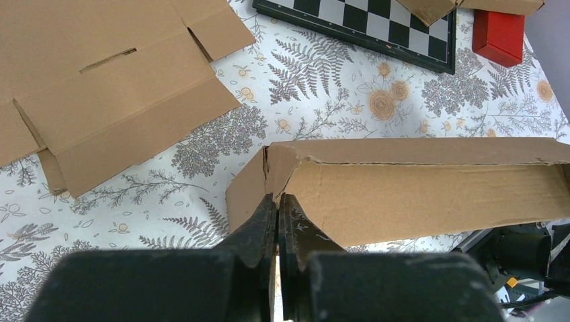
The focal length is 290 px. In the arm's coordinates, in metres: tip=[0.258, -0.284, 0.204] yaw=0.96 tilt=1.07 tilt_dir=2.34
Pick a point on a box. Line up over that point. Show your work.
Box: pixel (382, 189)
Where the gripper would land: (229, 207)
Error right in the image ≈ 0.076 m
Error up in the image ≈ 0.009 m
Image right, in the arm's axes = (cos(yaw), sin(yaw)) = (cos(0.96), sin(0.96)) = (0.574, 0.819)
Image up, in the arm's axes = (-sin(yaw), cos(yaw)) = (-0.819, 0.574)
Move = error right * image right + error up * image up = 0.076 * (0.574, 0.819) + 0.009 * (-0.819, 0.574) = (0.036, 0.067) m
Target = tip + move = (0.258, -0.284) + (0.036, 0.067) = (0.294, -0.217) m
Length of the move = sqrt(0.036^2 + 0.067^2) = 0.076 m
Lined up already (within 0.02 m)? 0.076 >= 0.02, so no
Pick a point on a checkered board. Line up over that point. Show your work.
Checkered board: pixel (373, 23)
Where the gripper would land: (229, 207)
Error right in the image ≈ 0.186 m
Error up in the image ≈ 0.255 m
Image right, in the arm's axes = (cos(yaw), sin(yaw)) = (cos(0.96), sin(0.96)) = (0.574, 0.819)
Image up, in the arm's axes = (-sin(yaw), cos(yaw)) = (-0.819, 0.574)
Move = error right * image right + error up * image up = 0.186 * (0.574, 0.819) + 0.255 * (-0.819, 0.574) = (-0.102, 0.299) m
Target = tip + move = (0.258, -0.284) + (-0.102, 0.299) = (0.156, 0.015) m
Length of the move = sqrt((-0.102)^2 + 0.299^2) = 0.316 m
Lined up already (within 0.02 m)? 0.316 >= 0.02, so no
